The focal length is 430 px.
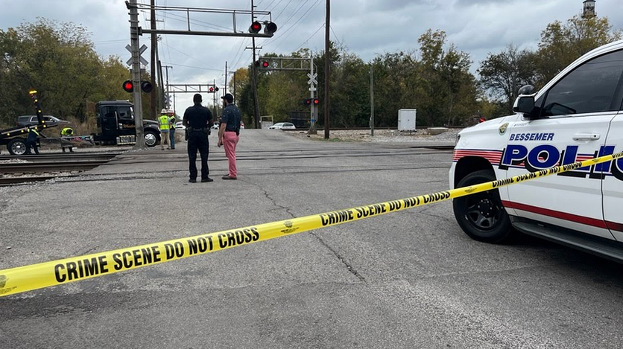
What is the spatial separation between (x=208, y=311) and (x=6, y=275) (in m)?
1.56

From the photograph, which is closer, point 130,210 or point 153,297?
point 153,297

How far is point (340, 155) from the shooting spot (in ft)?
55.3

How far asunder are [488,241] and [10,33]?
169 feet

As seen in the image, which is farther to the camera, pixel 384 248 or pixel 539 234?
pixel 384 248

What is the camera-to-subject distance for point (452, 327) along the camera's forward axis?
10.1 ft

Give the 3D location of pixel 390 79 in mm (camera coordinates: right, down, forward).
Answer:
(10524, -12768, 57404)

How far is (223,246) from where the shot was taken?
272cm

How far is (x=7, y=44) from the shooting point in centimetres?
4196

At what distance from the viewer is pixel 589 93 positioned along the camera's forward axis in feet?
12.7

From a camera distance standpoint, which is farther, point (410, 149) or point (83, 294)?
point (410, 149)

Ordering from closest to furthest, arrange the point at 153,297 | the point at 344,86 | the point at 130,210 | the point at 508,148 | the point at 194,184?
the point at 153,297, the point at 508,148, the point at 130,210, the point at 194,184, the point at 344,86

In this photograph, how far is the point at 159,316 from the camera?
326 centimetres

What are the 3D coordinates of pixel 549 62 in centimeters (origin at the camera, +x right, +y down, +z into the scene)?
(2570, -1214, 4644)

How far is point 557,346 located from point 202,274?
2971mm

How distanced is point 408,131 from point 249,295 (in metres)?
31.5

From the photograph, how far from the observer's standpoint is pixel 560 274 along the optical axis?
4.07m

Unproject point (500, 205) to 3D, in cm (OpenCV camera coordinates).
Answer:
(209, 35, 475)

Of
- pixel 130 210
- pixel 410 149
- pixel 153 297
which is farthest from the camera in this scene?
pixel 410 149

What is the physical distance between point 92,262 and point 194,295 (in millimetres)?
1424

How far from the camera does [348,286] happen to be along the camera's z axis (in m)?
3.80

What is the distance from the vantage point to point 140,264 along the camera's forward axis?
8.00 ft

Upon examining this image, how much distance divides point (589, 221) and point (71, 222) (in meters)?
6.25
